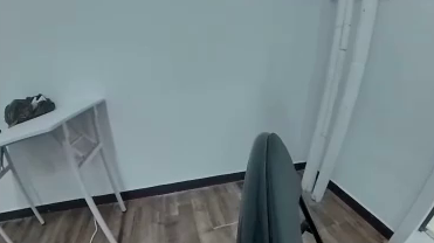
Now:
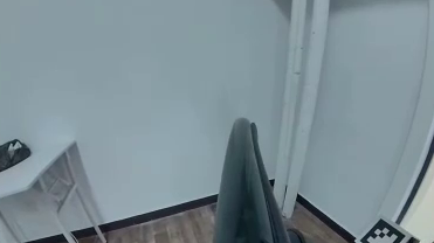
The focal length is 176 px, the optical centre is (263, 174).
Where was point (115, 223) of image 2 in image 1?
[137, 191]
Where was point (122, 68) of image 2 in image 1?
[162, 28]
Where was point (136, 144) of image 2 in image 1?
[168, 109]
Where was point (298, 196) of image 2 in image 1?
[330, 182]
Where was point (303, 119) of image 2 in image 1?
[347, 97]
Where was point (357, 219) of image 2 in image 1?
[391, 207]
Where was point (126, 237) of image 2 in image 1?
[148, 207]
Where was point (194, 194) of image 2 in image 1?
[221, 169]
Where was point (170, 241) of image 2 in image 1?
[194, 213]
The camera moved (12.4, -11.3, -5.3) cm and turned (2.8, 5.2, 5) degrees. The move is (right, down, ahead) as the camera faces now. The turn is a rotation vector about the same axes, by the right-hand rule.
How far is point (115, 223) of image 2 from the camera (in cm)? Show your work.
In image 1: (137, 191)
Lens distortion: too large to triangulate
Estimated depth ≈ 112.8 cm
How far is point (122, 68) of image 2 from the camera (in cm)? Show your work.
In image 1: (162, 28)
Lens distortion: too large to triangulate
Estimated depth ≈ 80.4 cm
